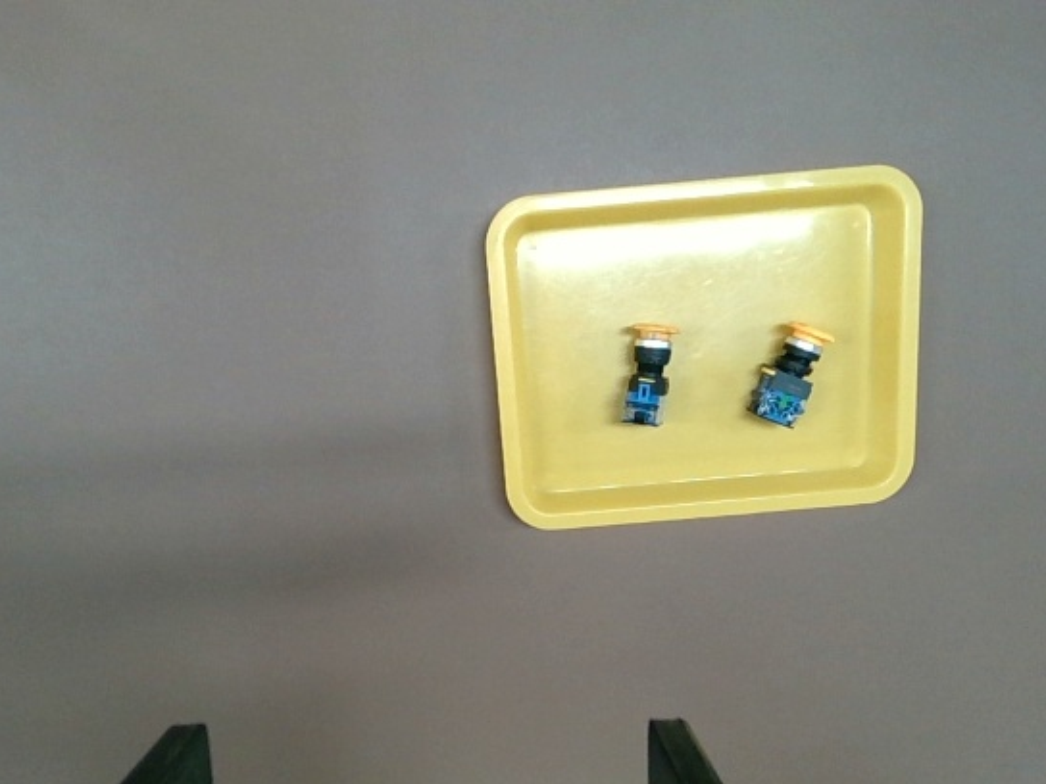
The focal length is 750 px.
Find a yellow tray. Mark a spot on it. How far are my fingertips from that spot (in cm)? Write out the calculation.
Where the fingertips would meet: pixel (430, 734), depth ≈ 16.4 cm
Yellow tray: pixel (729, 260), depth ≈ 59.3 cm
Ahead = object depth - fingertip depth = 59.3 - 16.4 = 42.9 cm
Right of the fingertips ≈ 21.1 cm
Down from the fingertips ≈ -22.3 cm
Total distance = √(ahead² + right² + down²) = √(42.9² + 21.1² + (-22.3)²) = 52.8 cm
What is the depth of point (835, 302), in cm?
59.9
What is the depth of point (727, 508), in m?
0.610
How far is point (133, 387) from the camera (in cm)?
62.1
